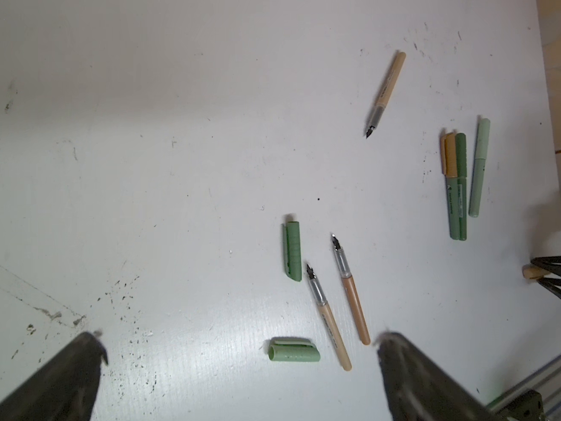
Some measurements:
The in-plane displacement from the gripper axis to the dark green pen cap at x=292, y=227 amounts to 5.5 centimeters right and 8.0 centimeters down.
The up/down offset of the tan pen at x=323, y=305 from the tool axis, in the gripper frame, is 15.8 centimeters down.
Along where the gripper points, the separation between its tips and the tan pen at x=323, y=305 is 16.0 centimeters.
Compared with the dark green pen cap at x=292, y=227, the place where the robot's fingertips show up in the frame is lower.
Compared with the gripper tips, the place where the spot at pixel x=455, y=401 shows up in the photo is lower.
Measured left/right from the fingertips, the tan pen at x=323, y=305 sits 9.1 centimeters right.
